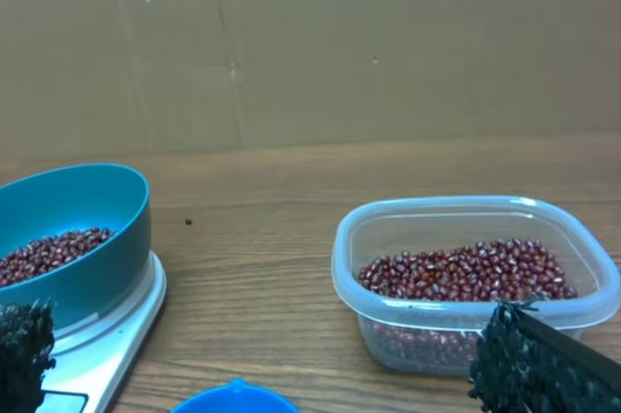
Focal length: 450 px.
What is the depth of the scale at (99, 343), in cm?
31.6
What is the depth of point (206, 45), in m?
0.602
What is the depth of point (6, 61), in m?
0.659
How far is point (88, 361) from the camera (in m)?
0.299
